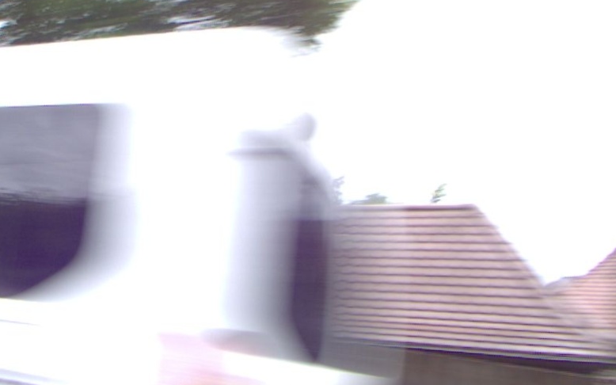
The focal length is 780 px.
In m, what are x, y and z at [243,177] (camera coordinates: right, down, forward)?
(-0.22, -0.05, 2.60)

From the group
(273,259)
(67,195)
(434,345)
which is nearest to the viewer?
(273,259)

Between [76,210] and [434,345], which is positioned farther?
[434,345]

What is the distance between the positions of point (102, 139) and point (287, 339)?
0.94 m

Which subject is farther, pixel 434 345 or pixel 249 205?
pixel 434 345

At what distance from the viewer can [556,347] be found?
8832mm

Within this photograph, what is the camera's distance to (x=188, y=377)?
2412mm

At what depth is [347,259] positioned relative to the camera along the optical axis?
11.3ft

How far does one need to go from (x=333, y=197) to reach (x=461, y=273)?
23.4ft

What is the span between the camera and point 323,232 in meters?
3.16

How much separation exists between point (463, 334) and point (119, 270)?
7298 millimetres

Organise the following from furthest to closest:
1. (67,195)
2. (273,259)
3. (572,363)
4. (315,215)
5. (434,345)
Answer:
(434,345) > (572,363) > (67,195) > (315,215) > (273,259)

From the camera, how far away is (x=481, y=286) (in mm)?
9998

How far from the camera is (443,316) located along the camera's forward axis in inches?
380

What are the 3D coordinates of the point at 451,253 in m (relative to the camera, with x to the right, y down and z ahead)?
(1.78, 0.79, 10.55)

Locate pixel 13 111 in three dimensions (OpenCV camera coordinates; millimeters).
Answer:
(-1128, -308, 2900)

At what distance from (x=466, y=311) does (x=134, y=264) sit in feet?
25.0

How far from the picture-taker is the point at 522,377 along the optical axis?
8.31 m

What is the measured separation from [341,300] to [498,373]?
5.47 metres

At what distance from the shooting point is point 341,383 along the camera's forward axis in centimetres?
346

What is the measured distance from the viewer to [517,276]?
394 inches

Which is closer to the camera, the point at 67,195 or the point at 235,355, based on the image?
the point at 235,355

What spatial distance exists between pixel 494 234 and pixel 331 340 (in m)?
7.70
